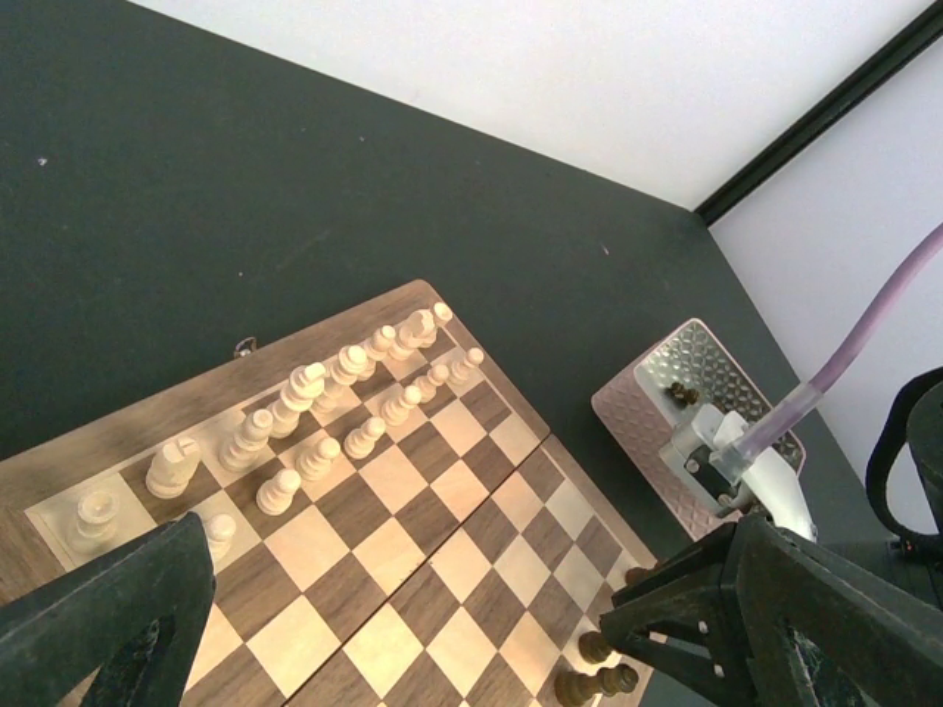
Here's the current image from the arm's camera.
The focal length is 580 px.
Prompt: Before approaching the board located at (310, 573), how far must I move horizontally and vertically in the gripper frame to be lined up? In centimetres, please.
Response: Left by 7.7cm, then down by 13.1cm.

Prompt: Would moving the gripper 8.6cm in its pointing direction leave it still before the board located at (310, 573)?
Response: Yes.

